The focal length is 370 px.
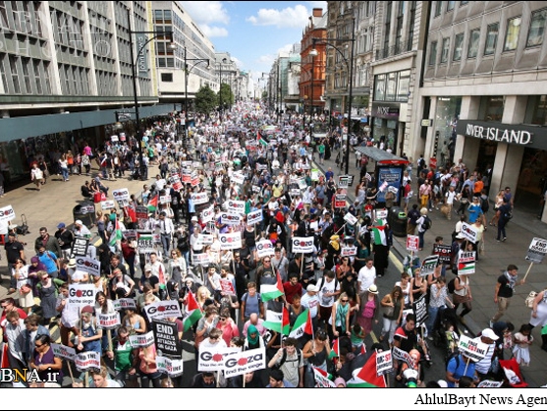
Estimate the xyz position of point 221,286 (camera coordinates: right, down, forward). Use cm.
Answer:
(-113, 176, 812)

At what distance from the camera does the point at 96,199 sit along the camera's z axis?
54.4 feet

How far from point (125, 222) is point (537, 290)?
41.8ft

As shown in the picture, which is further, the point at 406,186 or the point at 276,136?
the point at 276,136

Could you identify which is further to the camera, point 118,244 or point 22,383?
point 118,244

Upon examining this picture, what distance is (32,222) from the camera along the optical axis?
54.1ft

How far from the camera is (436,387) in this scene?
526 cm

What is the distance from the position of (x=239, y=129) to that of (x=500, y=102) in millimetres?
26794

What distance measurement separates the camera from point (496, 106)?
1928 centimetres

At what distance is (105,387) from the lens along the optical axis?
5.21 metres

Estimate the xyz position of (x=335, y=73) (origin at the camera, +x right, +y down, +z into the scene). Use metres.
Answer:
(10.11, -21.58, 61.01)

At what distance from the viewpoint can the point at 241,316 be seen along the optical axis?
826cm

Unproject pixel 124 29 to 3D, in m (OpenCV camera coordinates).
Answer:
(-15.05, -17.77, 37.61)

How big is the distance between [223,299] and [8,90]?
739 inches

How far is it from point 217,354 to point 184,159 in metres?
22.2

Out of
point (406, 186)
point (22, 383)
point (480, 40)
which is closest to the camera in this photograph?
point (22, 383)

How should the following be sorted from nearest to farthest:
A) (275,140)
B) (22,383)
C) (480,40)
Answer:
(22,383) < (480,40) < (275,140)

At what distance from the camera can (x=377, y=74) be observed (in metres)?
26.5

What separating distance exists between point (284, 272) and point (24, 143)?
23434 millimetres

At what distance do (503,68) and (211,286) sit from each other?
15.9 m

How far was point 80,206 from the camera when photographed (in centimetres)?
1431

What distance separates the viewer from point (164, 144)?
34769mm

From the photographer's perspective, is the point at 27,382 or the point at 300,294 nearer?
the point at 27,382
